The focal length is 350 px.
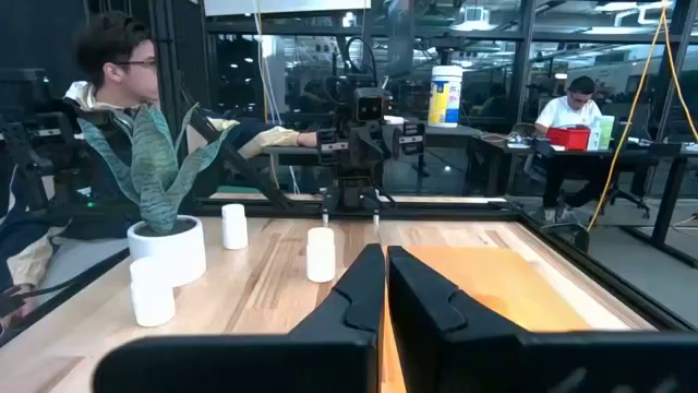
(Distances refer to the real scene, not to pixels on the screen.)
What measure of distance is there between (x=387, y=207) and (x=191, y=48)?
1.760 feet

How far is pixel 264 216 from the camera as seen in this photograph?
0.766 m

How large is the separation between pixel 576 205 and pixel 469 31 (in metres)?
1.821

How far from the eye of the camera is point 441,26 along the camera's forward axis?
10.676 ft

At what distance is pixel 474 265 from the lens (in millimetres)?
463

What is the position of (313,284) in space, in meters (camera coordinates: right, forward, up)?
(-0.059, 0.500, -0.123)

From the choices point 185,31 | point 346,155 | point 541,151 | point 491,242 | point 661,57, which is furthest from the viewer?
point 661,57

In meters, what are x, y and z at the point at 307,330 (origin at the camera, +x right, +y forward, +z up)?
(-0.008, 0.058, -0.022)

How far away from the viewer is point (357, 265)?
8.9cm

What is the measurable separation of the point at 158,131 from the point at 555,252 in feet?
2.130

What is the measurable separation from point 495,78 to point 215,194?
3.192 metres

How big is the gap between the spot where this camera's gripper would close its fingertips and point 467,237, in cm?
61.4

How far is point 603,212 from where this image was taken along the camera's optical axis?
3.218 m

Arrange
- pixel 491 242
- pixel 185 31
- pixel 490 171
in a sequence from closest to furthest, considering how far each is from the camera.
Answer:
pixel 491 242 < pixel 185 31 < pixel 490 171

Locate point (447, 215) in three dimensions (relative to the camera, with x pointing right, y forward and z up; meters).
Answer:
(0.201, 0.775, -0.040)

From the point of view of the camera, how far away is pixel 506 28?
10.622 ft

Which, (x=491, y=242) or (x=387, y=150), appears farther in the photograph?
(x=491, y=242)

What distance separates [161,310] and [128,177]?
17.7 cm

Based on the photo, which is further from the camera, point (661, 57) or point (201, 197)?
point (661, 57)

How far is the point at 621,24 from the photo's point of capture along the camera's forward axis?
3213 millimetres

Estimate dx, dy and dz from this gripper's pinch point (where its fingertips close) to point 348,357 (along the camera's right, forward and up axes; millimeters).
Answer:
(-11, -74, 3)

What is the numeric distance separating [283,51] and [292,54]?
9.2cm

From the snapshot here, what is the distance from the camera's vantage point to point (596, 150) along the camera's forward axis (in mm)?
2320

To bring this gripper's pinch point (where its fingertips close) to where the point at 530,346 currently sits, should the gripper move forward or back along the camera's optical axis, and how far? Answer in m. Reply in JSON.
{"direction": "back", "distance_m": 0.074}

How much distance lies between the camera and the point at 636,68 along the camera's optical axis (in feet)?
10.509

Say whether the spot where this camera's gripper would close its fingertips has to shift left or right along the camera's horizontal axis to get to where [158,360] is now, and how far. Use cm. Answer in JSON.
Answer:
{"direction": "left", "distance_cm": 3.0}

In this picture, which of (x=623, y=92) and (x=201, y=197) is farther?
(x=623, y=92)
